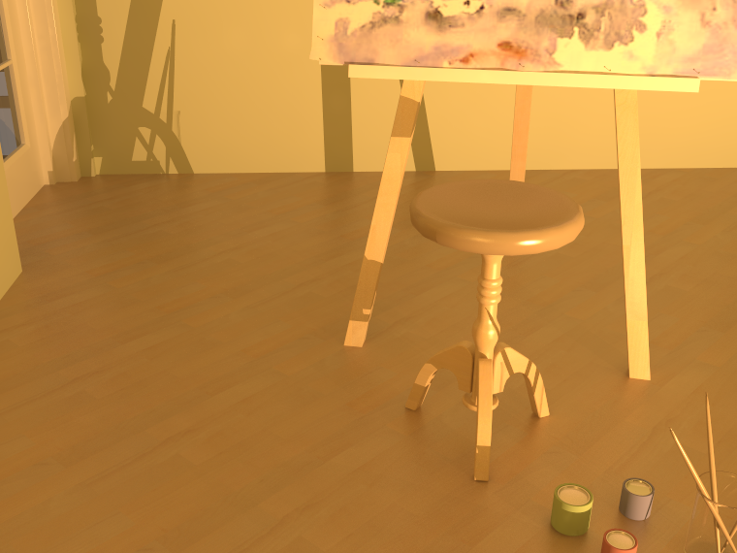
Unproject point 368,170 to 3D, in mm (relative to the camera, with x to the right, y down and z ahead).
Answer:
(1, -467, 3807)

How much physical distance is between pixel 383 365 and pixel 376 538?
0.67 metres

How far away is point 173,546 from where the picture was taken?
5.27 feet

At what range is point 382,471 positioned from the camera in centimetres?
183

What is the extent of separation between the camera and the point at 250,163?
12.3ft

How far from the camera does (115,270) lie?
279 cm

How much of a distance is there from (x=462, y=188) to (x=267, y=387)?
71 cm

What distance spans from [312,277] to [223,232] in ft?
1.73

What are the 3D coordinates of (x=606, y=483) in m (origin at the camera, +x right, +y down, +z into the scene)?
(0.50, 0.43, 1.81)

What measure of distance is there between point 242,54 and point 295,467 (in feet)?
7.27

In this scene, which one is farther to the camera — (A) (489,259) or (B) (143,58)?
(B) (143,58)

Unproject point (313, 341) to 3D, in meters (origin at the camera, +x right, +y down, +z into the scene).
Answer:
(-0.15, 0.18, 2.36)

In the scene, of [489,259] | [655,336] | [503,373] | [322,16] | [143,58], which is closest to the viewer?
[489,259]

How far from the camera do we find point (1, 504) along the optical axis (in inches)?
67.1

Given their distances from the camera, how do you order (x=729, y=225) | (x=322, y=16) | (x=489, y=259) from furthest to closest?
(x=729, y=225), (x=322, y=16), (x=489, y=259)

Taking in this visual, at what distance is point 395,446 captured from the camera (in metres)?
1.92

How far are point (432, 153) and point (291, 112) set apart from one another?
0.64m

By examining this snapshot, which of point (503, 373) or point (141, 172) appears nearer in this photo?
point (503, 373)

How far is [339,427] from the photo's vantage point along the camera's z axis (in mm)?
1982

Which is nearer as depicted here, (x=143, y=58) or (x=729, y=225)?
(x=729, y=225)

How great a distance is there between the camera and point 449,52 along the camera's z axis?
206 cm

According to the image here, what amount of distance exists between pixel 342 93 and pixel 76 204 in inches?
46.9

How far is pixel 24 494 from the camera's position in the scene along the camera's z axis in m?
1.74
